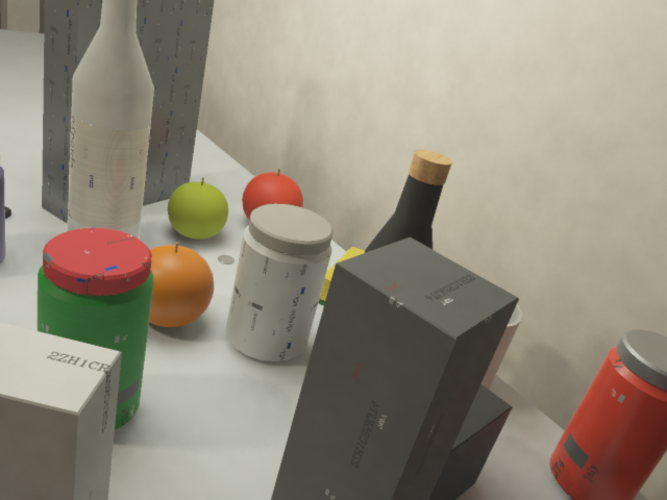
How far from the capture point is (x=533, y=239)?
26.65 inches

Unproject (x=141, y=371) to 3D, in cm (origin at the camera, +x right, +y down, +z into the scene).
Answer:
(-14.3, 9.0, 43.7)

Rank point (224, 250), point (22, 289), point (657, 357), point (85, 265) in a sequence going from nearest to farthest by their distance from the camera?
point (85, 265), point (657, 357), point (22, 289), point (224, 250)

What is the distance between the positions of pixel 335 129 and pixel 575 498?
2.067ft

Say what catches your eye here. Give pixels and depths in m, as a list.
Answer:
- jar (100,300): 0.375 m

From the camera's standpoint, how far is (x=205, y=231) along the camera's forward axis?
703 mm

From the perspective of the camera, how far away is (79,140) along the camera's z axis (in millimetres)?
578

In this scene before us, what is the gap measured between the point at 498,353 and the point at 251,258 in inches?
9.73

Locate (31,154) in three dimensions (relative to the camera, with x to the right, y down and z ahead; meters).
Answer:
(-0.427, -0.135, 0.832)

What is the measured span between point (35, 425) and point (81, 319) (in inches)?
6.32

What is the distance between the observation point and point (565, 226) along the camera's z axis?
644 millimetres

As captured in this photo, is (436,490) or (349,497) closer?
(349,497)

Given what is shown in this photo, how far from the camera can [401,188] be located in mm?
831

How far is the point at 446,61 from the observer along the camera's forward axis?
0.746 meters

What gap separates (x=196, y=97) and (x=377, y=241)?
410mm

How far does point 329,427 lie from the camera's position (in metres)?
0.330

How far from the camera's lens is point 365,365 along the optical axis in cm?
30.3

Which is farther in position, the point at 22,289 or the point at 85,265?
the point at 22,289
